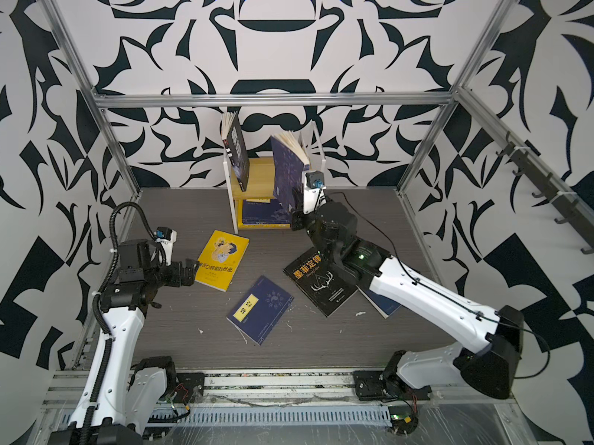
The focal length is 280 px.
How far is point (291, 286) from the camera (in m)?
0.948
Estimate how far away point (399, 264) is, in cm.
50.6
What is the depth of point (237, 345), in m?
0.835
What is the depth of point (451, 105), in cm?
96.4
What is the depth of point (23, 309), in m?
0.682
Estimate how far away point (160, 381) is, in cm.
62.5
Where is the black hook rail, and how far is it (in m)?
(527, 166), 0.664 m
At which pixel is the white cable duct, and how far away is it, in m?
(352, 416), 0.716 m
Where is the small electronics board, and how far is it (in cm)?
(404, 420), 71.4 cm
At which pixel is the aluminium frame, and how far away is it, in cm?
(105, 101), 95.1 cm
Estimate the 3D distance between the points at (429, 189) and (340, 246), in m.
0.796
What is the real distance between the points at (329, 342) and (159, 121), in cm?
94.3
